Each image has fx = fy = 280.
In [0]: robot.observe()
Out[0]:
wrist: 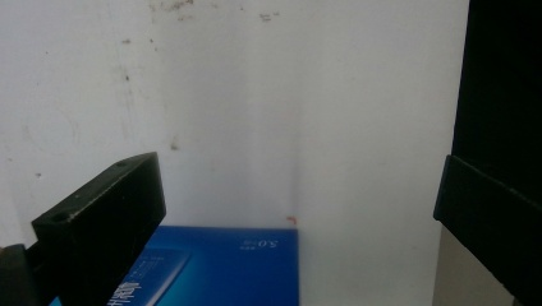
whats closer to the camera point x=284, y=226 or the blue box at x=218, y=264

The blue box at x=218, y=264.

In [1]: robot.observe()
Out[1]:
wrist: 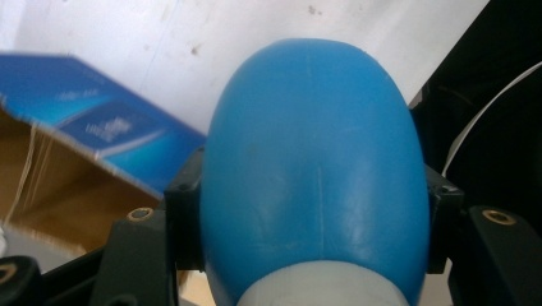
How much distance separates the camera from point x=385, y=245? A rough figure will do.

62 mm.

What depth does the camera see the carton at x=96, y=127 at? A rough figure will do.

237 mm.

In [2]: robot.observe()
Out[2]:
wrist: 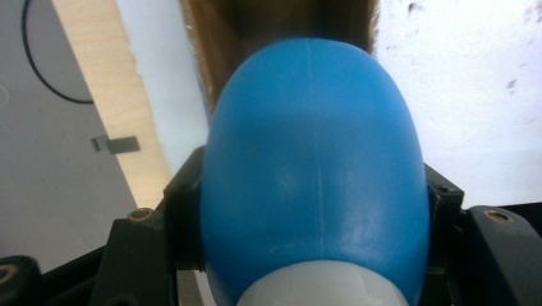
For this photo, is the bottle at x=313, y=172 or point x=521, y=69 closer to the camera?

The bottle at x=313, y=172.

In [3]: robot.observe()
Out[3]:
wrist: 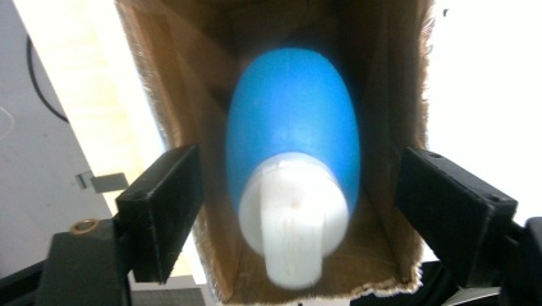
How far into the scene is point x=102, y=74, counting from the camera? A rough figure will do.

281 mm.

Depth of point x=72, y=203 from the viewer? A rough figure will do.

1120 mm.

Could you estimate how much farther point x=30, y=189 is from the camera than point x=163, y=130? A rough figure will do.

1006 mm.

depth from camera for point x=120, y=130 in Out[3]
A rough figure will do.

302 mm.

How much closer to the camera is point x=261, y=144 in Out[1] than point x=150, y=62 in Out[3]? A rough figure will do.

31 mm.

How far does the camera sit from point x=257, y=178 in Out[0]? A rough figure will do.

270 mm.

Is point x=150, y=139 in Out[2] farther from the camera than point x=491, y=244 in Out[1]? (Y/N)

Y.

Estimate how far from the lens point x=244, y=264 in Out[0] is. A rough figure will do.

226 mm.

